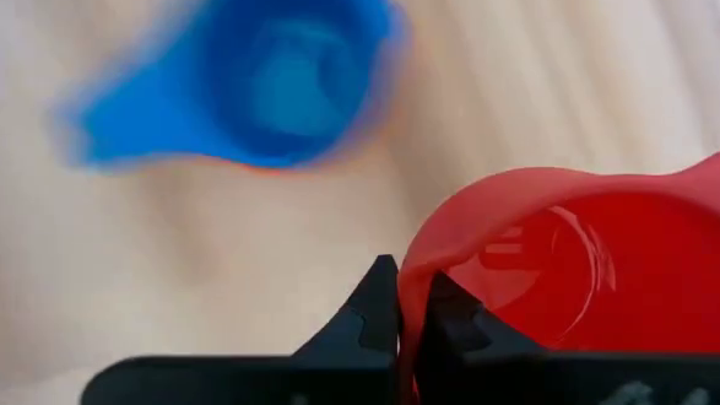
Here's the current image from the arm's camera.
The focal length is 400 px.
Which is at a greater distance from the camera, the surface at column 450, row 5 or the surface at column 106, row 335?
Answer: the surface at column 106, row 335
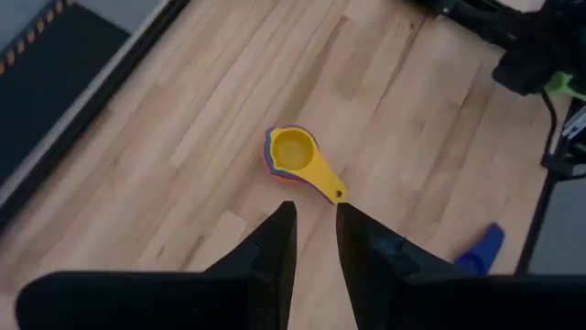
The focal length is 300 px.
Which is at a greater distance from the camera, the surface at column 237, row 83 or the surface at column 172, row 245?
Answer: the surface at column 237, row 83
